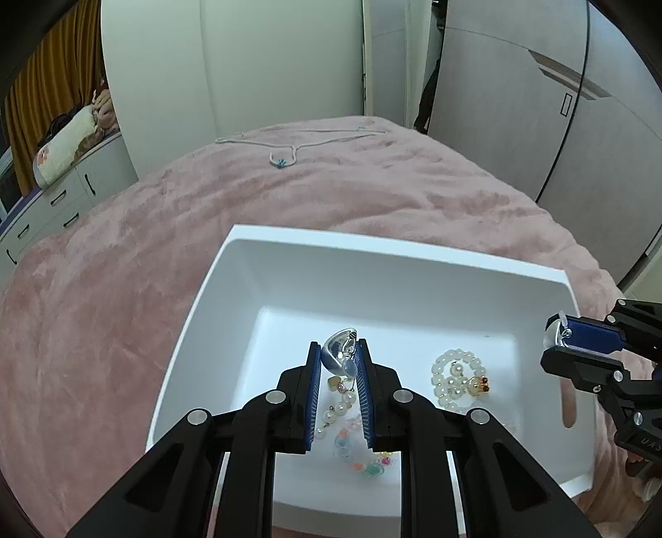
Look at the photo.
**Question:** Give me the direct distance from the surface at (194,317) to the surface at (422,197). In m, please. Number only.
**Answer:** 0.342

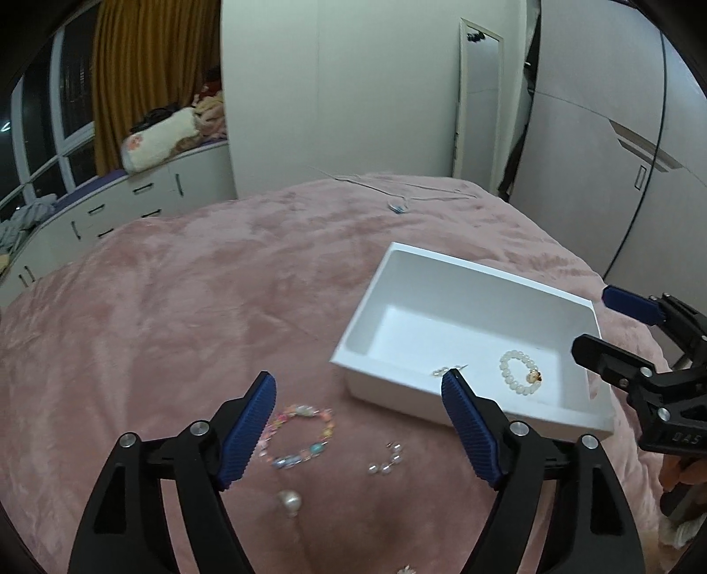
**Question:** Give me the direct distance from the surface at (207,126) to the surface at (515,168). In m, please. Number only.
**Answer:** 1.943

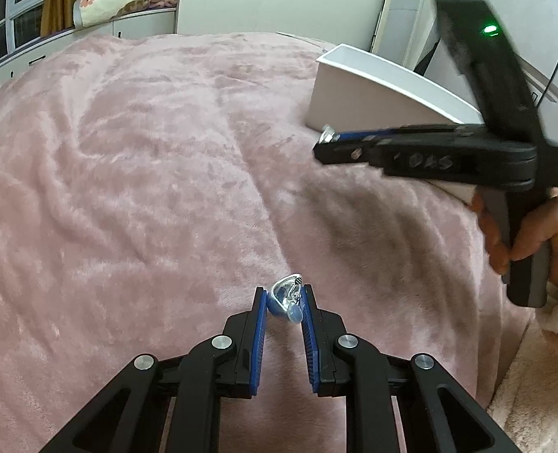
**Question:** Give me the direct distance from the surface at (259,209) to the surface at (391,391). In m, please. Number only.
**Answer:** 0.157

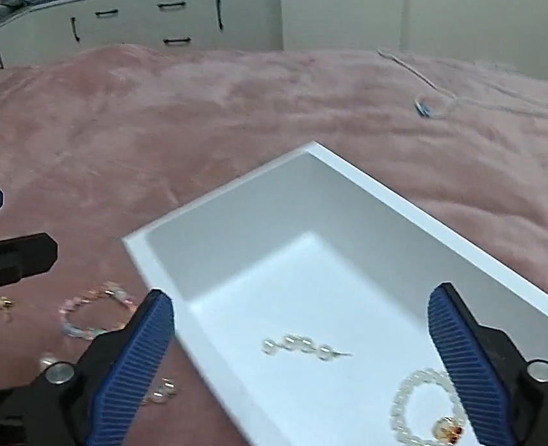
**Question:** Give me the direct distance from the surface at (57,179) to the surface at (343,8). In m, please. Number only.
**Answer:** 0.992

